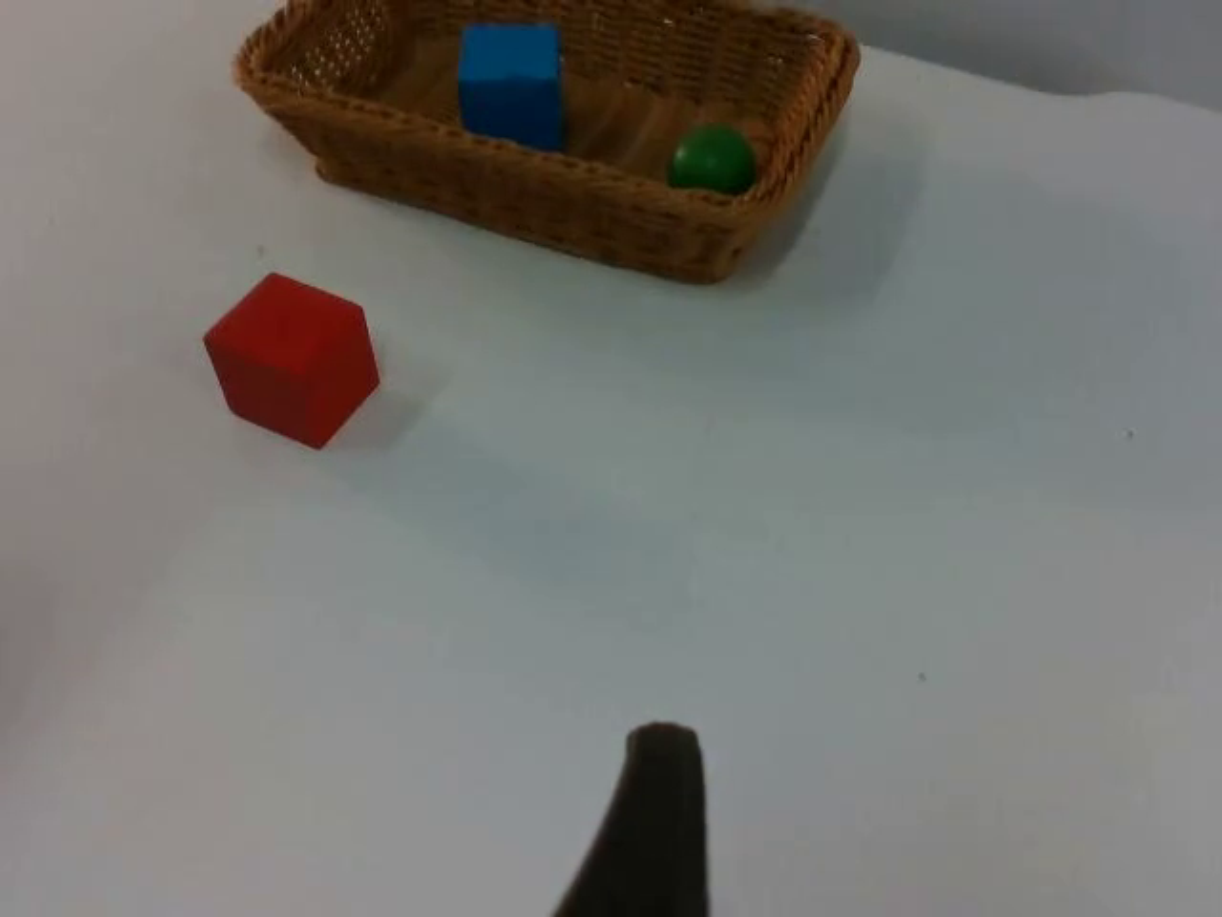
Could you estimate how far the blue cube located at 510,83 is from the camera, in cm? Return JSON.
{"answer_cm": 59}
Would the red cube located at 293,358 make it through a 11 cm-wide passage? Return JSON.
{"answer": true}
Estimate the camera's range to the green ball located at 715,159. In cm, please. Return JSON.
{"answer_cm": 57}
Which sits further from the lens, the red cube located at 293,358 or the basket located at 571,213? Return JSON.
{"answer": "basket"}
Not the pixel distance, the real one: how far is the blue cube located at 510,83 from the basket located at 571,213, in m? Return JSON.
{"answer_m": 0.08}
